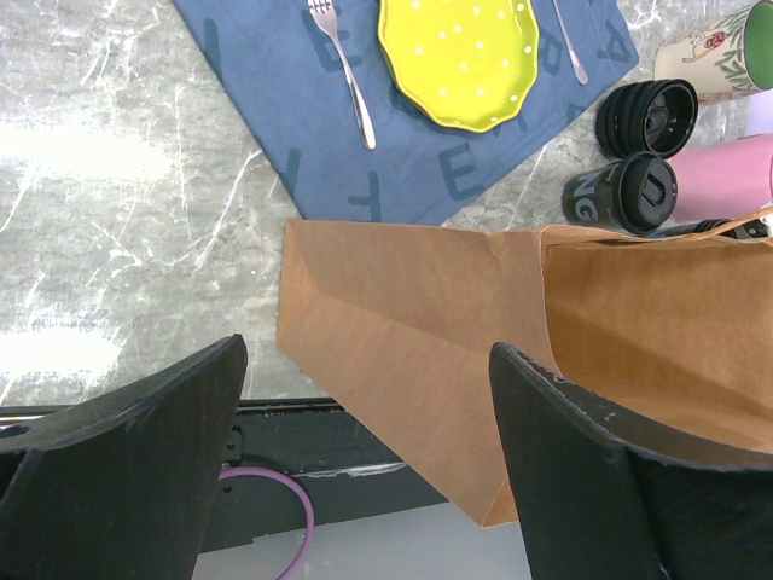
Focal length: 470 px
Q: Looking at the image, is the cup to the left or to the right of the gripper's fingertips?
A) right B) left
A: A) right
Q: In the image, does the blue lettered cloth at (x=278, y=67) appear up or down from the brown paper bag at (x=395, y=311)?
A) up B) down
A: A) up
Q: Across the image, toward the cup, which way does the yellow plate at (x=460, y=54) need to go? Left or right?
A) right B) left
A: A) right
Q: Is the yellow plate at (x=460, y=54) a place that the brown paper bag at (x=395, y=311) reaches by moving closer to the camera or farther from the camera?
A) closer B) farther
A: B) farther
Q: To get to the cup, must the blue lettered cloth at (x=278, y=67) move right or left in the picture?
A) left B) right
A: B) right
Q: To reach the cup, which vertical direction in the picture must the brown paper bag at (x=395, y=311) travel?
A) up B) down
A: A) up
